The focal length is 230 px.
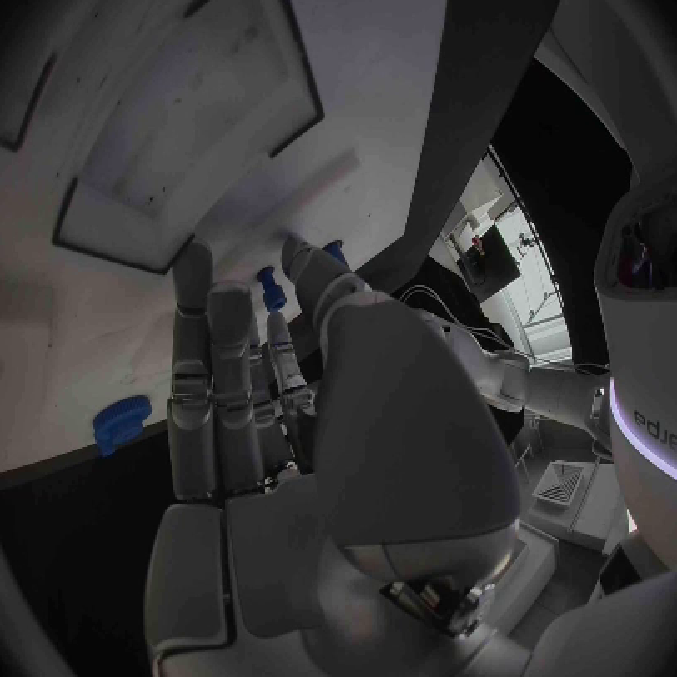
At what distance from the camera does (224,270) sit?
10.6 centimetres

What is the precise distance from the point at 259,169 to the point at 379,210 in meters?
0.114

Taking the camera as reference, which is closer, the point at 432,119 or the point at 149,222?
the point at 149,222

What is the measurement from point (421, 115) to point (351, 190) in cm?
5.2

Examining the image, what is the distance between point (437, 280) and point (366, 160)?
1371 millimetres

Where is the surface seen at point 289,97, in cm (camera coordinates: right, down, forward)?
(-1.2, -4.7, 4.2)

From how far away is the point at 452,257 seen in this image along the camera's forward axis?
1429 millimetres

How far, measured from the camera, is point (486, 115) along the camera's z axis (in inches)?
4.69

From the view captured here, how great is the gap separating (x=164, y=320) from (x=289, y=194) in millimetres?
88

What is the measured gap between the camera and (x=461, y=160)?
0.167 metres

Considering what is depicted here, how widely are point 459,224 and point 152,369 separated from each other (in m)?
1.622

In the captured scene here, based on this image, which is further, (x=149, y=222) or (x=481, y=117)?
(x=481, y=117)

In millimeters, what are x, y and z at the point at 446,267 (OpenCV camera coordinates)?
(728, -385, 1398)

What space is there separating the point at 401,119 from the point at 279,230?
0.249 feet

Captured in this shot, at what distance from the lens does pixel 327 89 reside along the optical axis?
56 millimetres

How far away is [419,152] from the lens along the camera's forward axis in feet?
0.399

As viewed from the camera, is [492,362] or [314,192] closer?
[314,192]

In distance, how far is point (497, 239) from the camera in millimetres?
1325

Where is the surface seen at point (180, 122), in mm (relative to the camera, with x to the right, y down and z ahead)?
(-34, -37, 33)

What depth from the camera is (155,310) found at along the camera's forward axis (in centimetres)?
9.3

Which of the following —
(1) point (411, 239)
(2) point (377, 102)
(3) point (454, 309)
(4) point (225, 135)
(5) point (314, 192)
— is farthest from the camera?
(3) point (454, 309)

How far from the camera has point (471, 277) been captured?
1.535 meters

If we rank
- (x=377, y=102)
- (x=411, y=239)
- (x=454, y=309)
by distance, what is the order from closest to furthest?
(x=377, y=102) < (x=411, y=239) < (x=454, y=309)
